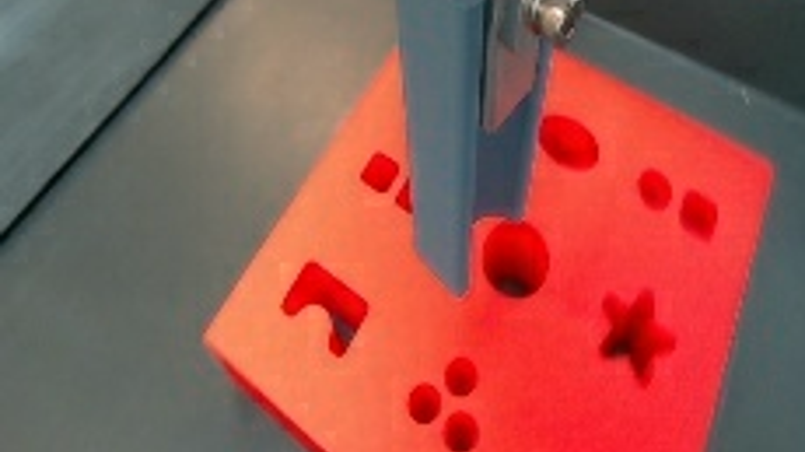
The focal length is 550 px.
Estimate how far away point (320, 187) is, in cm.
31.5
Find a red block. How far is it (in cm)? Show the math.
Pixel: (540, 436)
Edge pixels: (289, 209), (707, 429)
Size in the image = sqrt((707 - 289)^2 + (429 - 209)^2) = 472 px
True size ≈ 22.9 cm
Distance = focal length * true size / size in the image = 550 * 22.9 / 472 = 26.7 cm
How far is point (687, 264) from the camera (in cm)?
28.6
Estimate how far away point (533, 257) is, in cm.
30.8
